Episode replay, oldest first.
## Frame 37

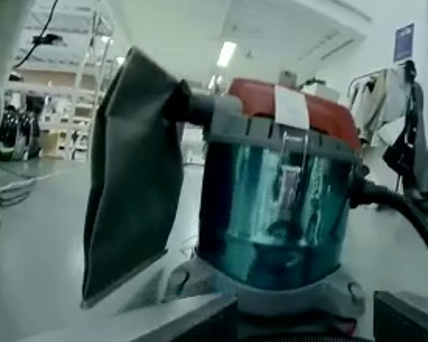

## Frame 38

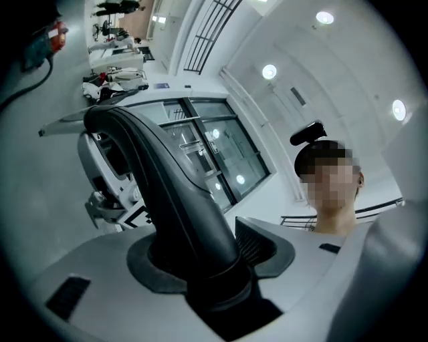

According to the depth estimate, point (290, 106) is 9 feet from the camera.
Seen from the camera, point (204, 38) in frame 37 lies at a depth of 15 feet.
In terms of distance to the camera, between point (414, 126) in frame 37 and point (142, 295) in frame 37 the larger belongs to point (414, 126) in frame 37.
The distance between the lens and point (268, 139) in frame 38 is 12 feet.
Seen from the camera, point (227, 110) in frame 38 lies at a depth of 13 feet.
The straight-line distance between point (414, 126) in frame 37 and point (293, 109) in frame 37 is 7 feet.
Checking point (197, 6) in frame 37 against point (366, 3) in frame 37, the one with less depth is point (366, 3) in frame 37.
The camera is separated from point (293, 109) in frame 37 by 1 foot.
